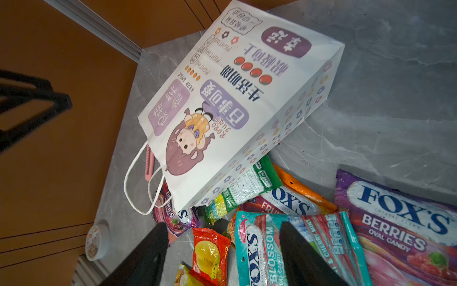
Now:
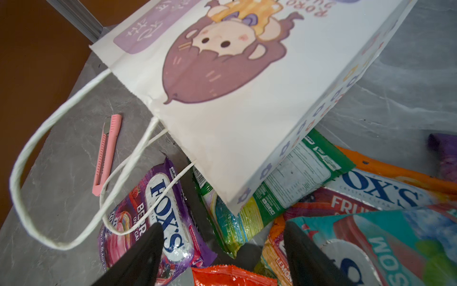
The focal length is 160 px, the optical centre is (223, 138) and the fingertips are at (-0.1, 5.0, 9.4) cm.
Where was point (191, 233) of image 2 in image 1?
[191, 211]
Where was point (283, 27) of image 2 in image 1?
[206, 142]
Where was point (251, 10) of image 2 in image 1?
[198, 126]
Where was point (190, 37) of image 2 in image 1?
[176, 133]
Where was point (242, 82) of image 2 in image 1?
[187, 170]
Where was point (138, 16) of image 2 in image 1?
[158, 98]
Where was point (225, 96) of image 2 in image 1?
[181, 175]
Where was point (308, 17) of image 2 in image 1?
[216, 137]
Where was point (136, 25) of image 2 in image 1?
[157, 107]
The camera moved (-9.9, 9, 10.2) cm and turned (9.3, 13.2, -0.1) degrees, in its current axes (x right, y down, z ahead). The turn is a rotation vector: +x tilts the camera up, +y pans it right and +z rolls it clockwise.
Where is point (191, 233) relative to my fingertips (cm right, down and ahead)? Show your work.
Match in image 1: (191, 211)
Lens distortion: small
With the camera's turn undone = (191, 211) rotated by (-9.3, -13.2, 0.1) degrees = (144, 253)
Shift in x = 144 - 191 = -47 px
Pixels from centre = 144 - 223 = -79 px
Depth = (focal length × move right - pixels from centre × move ahead) / shift = (160 × (-9.9) - (-79) × 10.2) / (-47) = (-1584 - (-805.8)) / (-47) = -778.2 / (-47) = 16.6 cm
Right of the camera ≈ -3.2 cm
Down from the camera ≈ 9.2 cm
From the fingertips = (right, down, depth) - fingertips = (-3.2, 9.2, 16.6) - (-0.1, 5.0, 9.4) = (-3.1, 4.2, 7.2) cm
Between the fingers? no
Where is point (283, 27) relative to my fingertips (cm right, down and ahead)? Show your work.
Match in image 1: (206, 142)
Lens distortion: small
With the camera's turn undone = (206, 142) rotated by (-9.3, -13.2, 0.1) degrees = (166, 169)
Shift in y = 169 - 27 = 142 px
Pixels from centre = 169 - 138 = 31 px
Depth = (focal length × move down - pixels from centre × move ahead) / shift = (160 × 9 - 31 × 10.2) / 142 = (1440 - 316.2) / 142 = 1123.8 / 142 = 7.9 cm
Right of the camera ≈ 3.0 cm
Down from the camera ≈ -5.1 cm
From the fingertips = (right, down, depth) - fingertips = (3.0, -5.1, 7.9) - (-0.1, 5.0, 9.4) = (3.1, -10.1, -1.5) cm
Between the fingers? no
